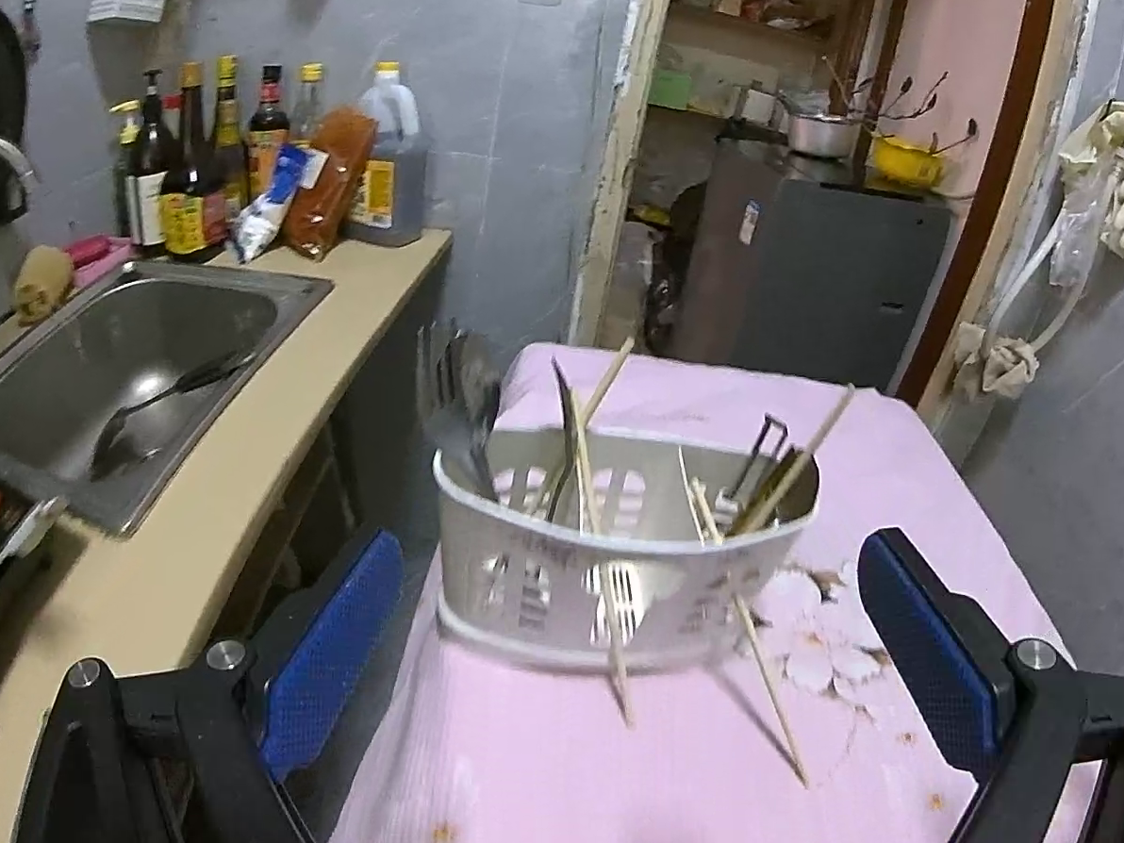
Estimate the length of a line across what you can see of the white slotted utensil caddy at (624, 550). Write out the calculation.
Actual span ≈ 10.9 cm
Endpoints: (623, 637), (626, 432)
Span in pixels = sqrt((626 - 623)^2 + (637 - 432)^2) = 205 px
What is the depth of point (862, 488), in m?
0.504
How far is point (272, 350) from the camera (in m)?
0.487
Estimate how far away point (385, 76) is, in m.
0.652
